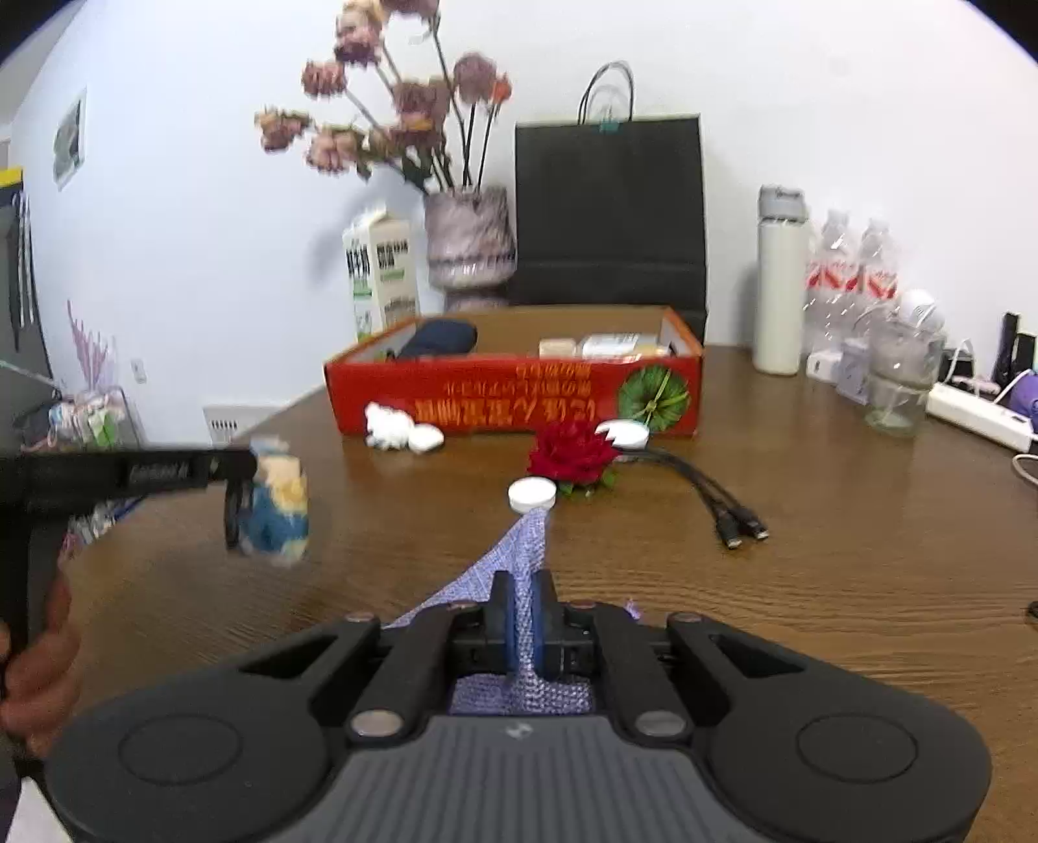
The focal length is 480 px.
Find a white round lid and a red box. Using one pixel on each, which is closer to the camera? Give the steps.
White round lid: at (531, 493), depth ≈ 30.4 cm
Red box: at (495, 388), depth ≈ 38.5 cm
Comparison: 30.4 < 38.5
Answer: white round lid
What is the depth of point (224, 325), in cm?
98.7
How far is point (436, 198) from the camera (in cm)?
58.7
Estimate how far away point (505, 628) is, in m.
0.094
